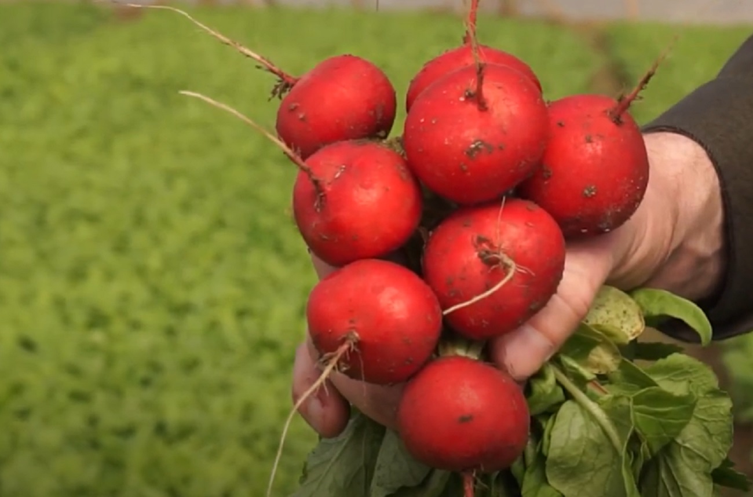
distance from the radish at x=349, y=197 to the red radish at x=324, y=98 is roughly 4.9 cm
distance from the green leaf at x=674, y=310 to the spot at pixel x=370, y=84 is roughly 16.4 cm
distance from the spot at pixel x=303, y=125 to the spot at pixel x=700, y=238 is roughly 23.2 cm
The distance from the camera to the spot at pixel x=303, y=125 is 51.7 cm.
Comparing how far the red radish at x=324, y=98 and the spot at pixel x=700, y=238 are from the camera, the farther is the spot at pixel x=700, y=238.
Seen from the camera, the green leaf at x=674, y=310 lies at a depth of 58.2 cm.
